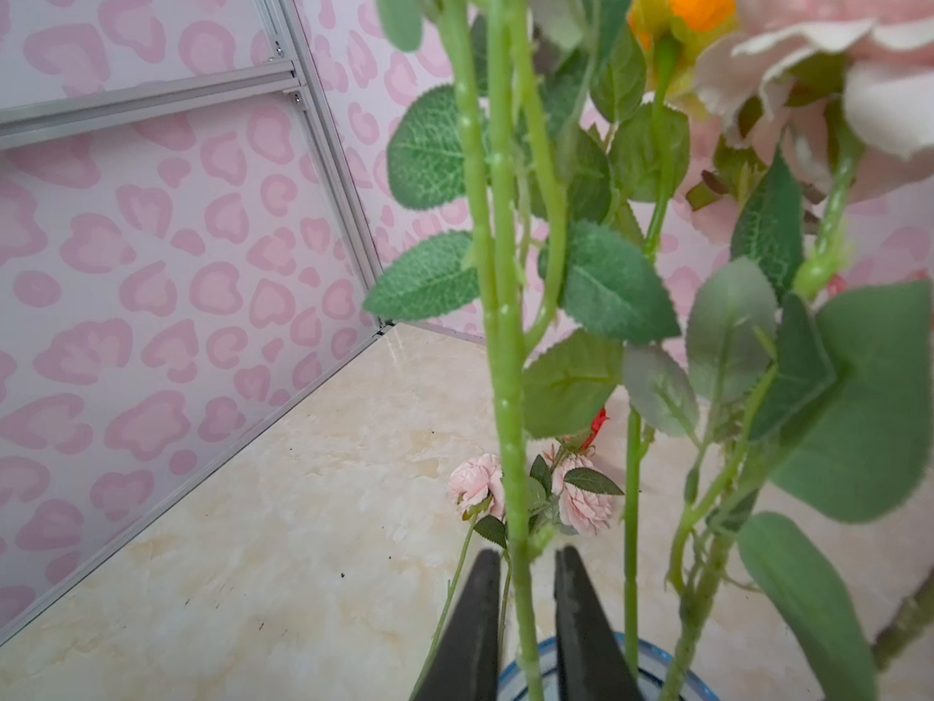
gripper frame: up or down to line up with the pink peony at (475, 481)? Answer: For pointing at the pink peony at (475, 481), the required vertical shift in the tool frame is down.
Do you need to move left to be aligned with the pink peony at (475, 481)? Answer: Yes.
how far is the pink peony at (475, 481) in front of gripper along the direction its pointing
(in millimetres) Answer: Only counting the approach direction, the pink peony at (475, 481) is forward of the fingertip plane by 254 millimetres.
